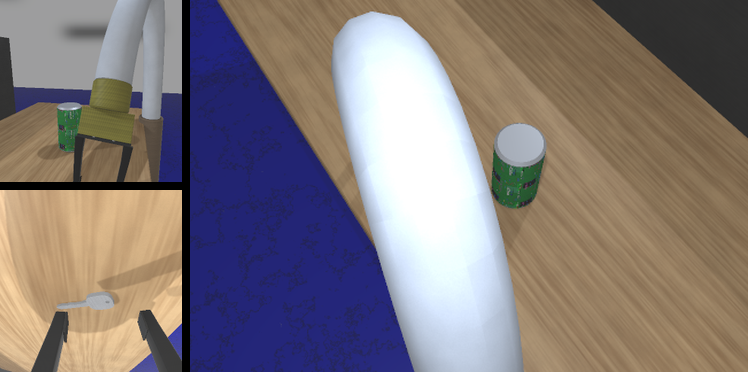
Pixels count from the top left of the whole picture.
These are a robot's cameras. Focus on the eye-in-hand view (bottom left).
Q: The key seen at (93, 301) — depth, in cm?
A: 16
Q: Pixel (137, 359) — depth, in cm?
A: 33
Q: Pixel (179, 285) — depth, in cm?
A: 14
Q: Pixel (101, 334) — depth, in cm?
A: 23
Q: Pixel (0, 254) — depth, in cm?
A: 13
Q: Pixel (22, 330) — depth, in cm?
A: 26
